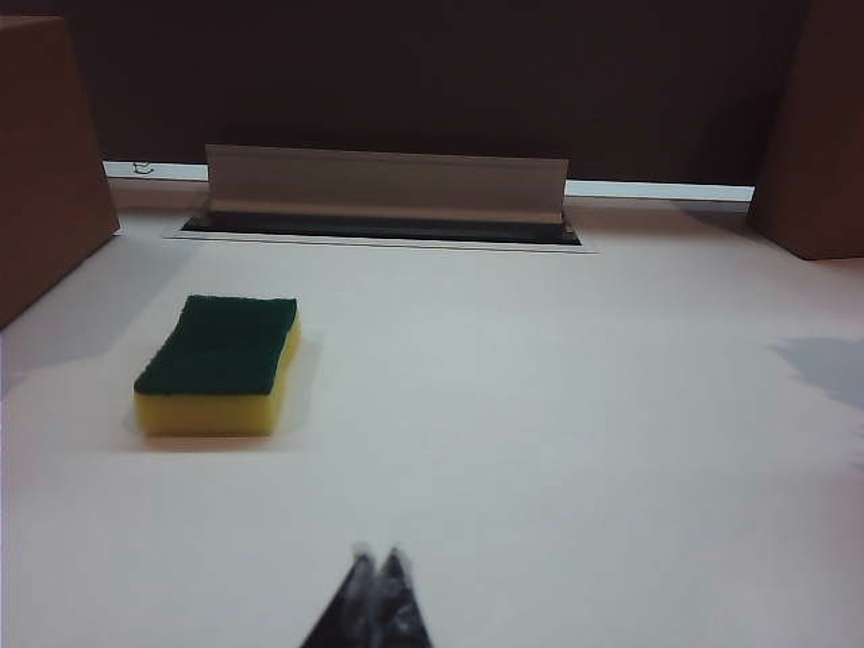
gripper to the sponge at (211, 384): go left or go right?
Left.
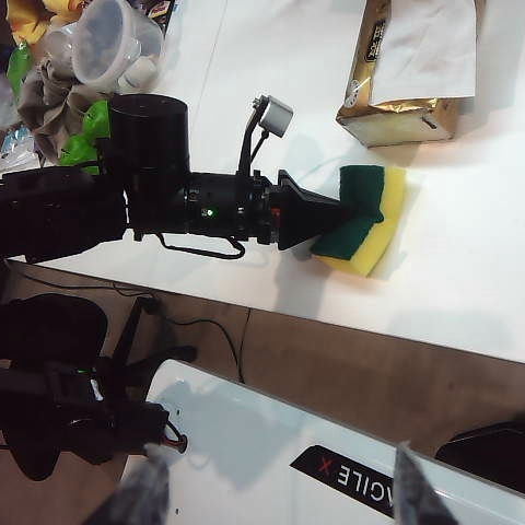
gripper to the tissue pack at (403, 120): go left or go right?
Right.
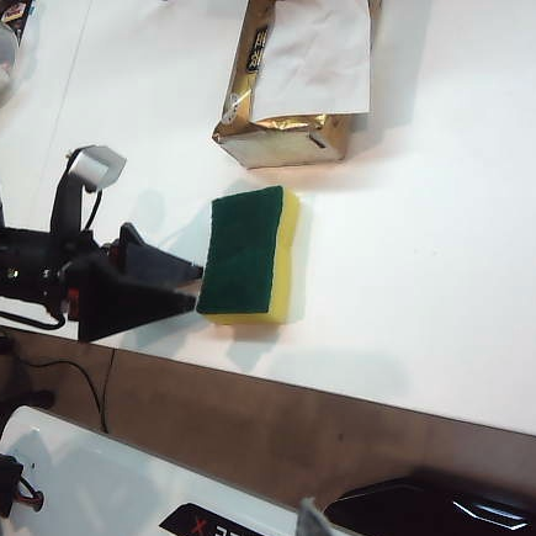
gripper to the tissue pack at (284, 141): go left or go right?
Right.
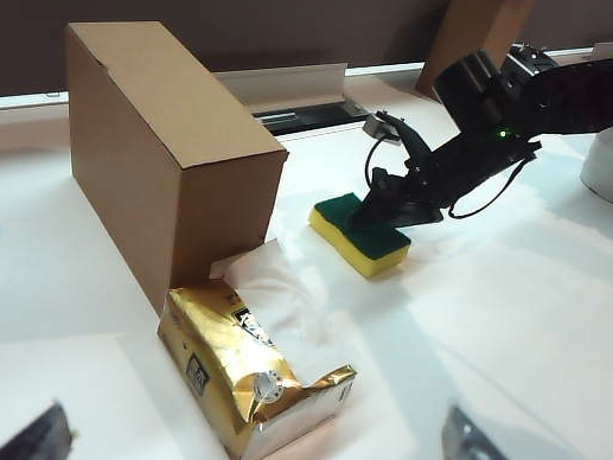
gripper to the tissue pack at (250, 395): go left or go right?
Left.
